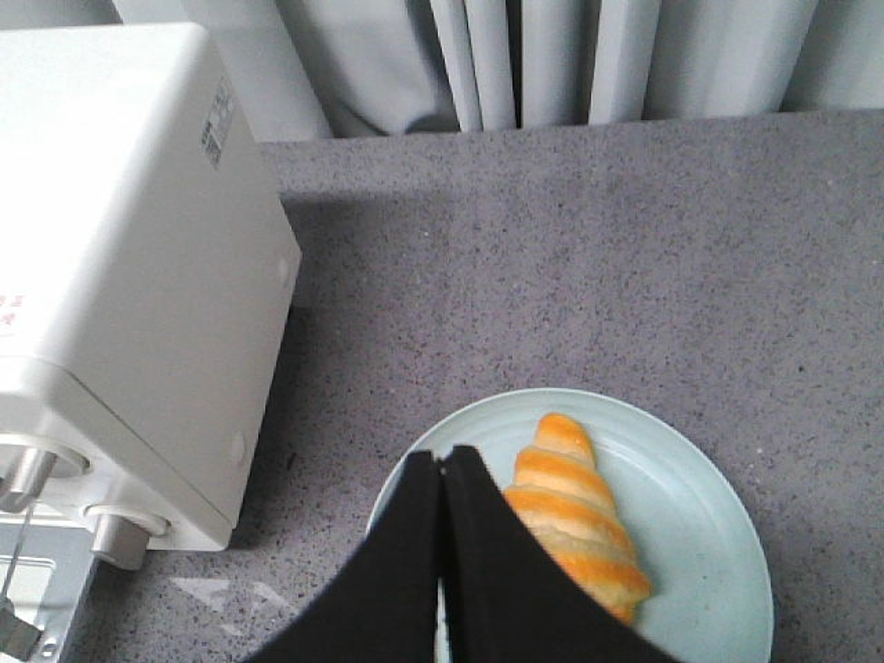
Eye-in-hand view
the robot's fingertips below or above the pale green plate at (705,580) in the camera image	above
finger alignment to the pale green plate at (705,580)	13.3 cm right and 17.6 cm down
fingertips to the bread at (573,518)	22.8 cm
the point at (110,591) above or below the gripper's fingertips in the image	below
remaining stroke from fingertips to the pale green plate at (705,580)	17.7 cm
